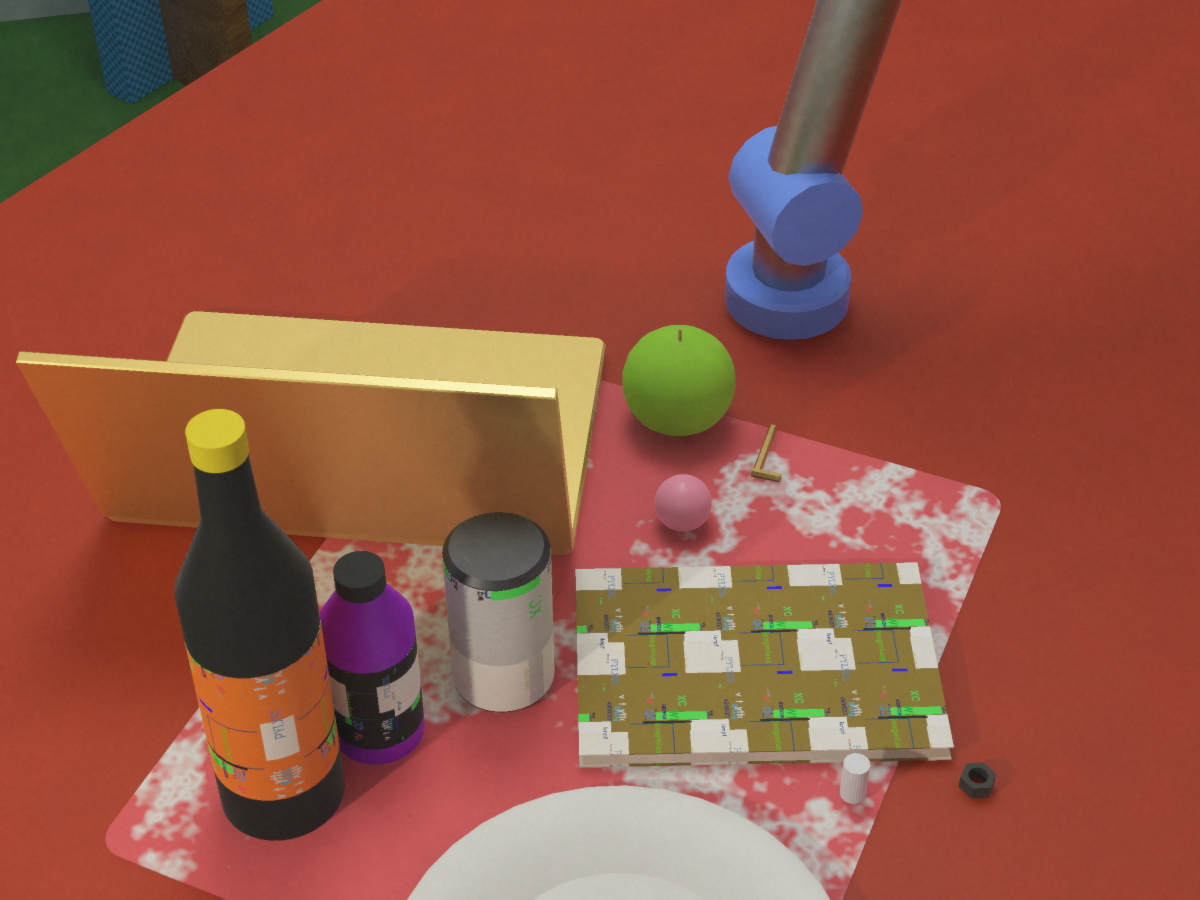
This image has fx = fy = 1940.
### More than 2 m between the camera and the laptop seen at (339, 424)? Reply YES or NO.
NO

### More than 2.9 m between the camera and the can seen at (499, 610)? Reply YES or NO.
NO

### More than 2.7 m between the camera and the surface at (1074, 833)? Reply YES or NO.
NO

